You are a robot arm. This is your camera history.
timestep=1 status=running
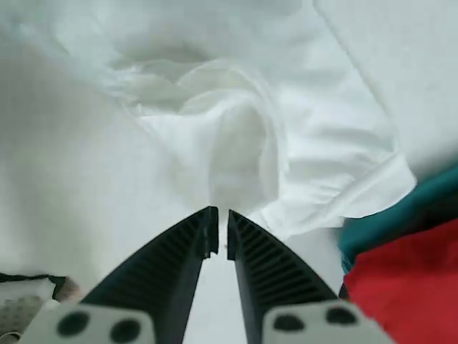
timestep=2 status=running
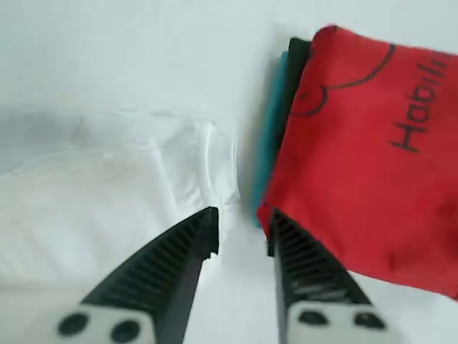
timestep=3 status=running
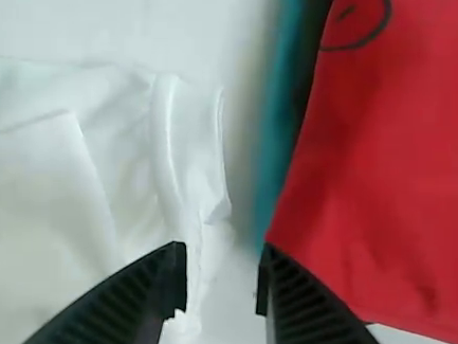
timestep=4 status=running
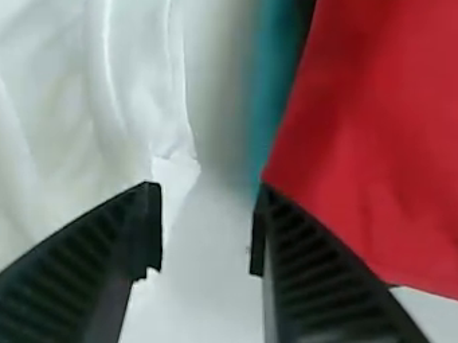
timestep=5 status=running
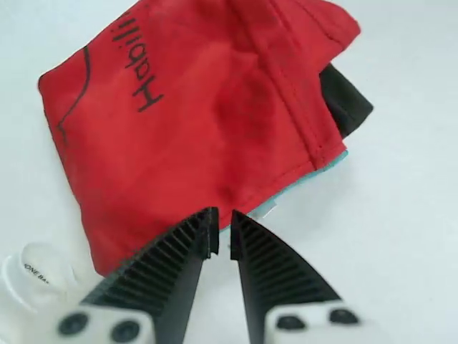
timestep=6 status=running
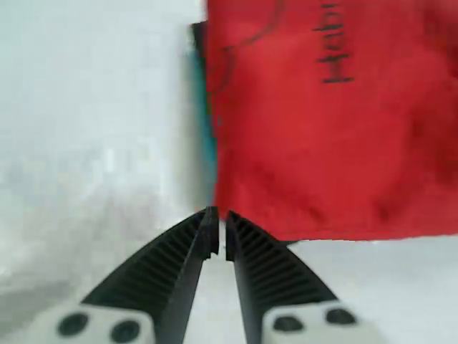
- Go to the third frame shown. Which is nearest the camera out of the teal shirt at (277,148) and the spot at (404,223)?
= spot at (404,223)
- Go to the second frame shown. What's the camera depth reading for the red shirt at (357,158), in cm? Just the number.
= 18.6
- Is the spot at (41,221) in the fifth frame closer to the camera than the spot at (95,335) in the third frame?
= no
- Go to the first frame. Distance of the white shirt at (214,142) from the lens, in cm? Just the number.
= 20.5
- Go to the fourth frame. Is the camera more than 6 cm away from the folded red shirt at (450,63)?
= yes
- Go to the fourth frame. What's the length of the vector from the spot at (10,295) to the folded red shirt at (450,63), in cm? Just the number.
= 10.8
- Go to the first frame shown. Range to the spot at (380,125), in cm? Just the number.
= 21.0
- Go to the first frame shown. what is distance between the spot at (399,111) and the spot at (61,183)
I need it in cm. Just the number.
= 22.8
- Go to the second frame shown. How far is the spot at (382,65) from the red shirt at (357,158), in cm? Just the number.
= 6.3
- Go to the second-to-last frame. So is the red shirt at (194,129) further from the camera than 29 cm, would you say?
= no
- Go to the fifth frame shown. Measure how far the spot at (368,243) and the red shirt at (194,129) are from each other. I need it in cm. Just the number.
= 12.5
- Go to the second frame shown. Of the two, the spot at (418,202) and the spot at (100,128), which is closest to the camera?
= spot at (418,202)
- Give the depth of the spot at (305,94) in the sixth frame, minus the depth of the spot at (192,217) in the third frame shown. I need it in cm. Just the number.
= -2.6
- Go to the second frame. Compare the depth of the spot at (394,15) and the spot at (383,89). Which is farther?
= spot at (394,15)
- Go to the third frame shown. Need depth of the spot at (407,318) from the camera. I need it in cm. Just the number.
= 14.7
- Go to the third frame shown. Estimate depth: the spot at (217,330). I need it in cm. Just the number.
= 18.6
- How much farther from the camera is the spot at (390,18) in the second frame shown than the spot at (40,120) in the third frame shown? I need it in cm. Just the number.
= 8.3
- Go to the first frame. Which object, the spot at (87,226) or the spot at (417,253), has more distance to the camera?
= spot at (87,226)
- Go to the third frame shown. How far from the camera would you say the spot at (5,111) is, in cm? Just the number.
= 18.8
